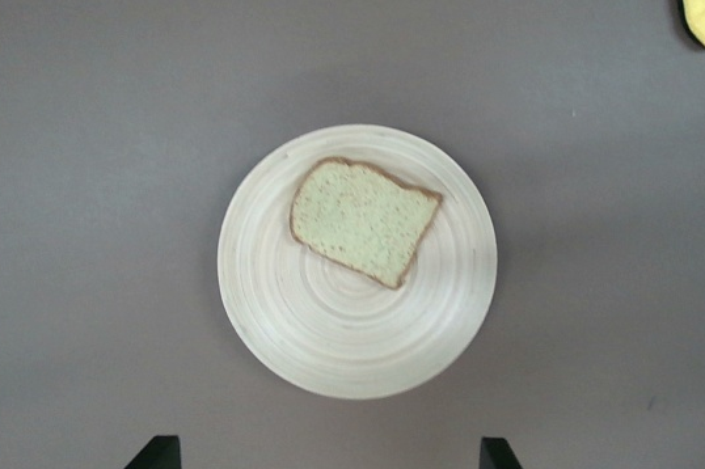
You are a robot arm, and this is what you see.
the plate @ (x=341, y=336) distance from lens: 23.1 inches.
the plate @ (x=341, y=336) real width: 11.8 inches.
